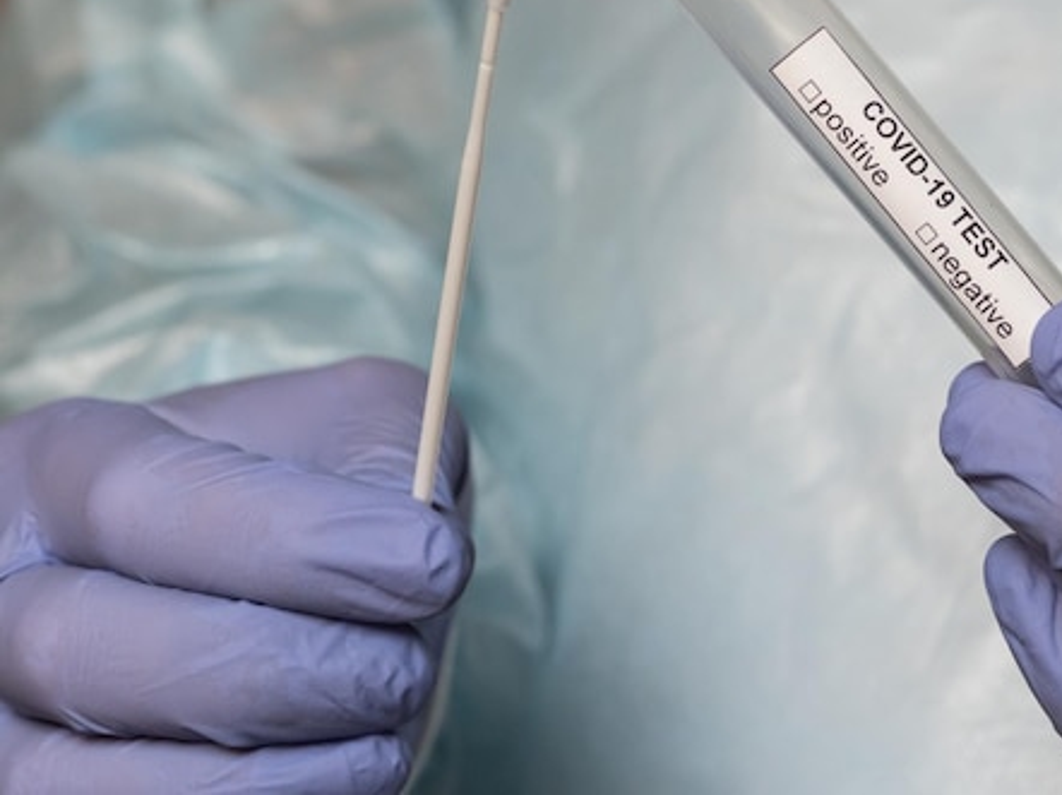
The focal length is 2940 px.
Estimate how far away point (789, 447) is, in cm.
40.9
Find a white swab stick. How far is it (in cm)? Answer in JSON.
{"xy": [472, 157], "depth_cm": 32.6}
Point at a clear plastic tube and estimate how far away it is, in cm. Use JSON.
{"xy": [854, 118], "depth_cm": 33.9}
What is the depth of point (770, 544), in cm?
40.5
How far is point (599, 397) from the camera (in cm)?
42.5
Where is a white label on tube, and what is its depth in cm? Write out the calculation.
Location: (914, 190)
Endpoints: (796, 46), (1027, 361)
Size in the image = sqrt((1027 - 796)^2 + (361 - 46)^2) = 391 px
Real size: about 4.5 cm
Distance from the camera = focal length * real size / size in the image = 2940 * 4.5 / 391 = 33.8 cm
